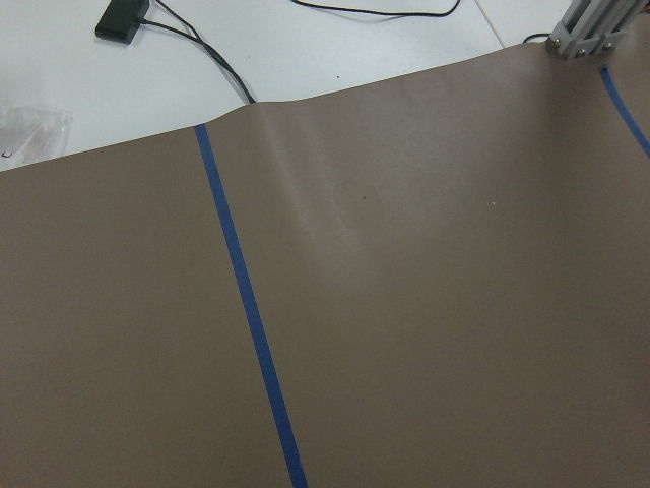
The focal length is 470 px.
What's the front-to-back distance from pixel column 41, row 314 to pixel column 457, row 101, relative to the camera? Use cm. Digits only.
9.2
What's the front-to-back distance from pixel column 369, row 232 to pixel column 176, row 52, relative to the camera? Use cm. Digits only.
19.4
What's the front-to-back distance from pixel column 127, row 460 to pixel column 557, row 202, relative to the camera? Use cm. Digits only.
9.0
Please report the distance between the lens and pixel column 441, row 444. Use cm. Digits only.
34.3
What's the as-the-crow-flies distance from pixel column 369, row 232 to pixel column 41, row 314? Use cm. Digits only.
26.8
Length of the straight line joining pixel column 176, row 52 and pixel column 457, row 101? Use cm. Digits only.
36.1
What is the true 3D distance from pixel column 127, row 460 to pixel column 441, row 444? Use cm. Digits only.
22.4
